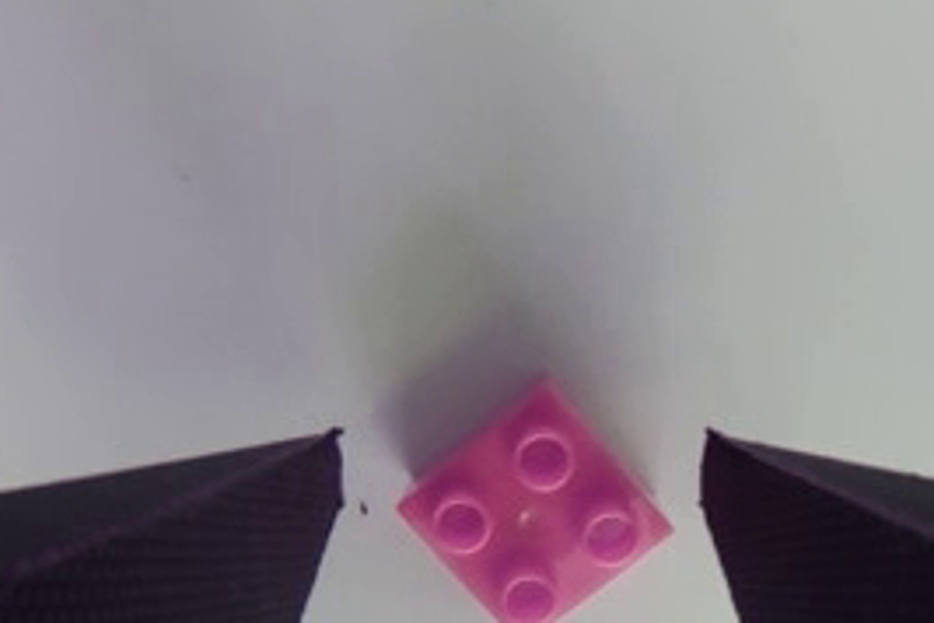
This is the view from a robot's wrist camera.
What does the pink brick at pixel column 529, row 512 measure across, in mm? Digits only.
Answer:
31
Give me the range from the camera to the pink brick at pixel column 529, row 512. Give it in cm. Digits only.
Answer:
12.2
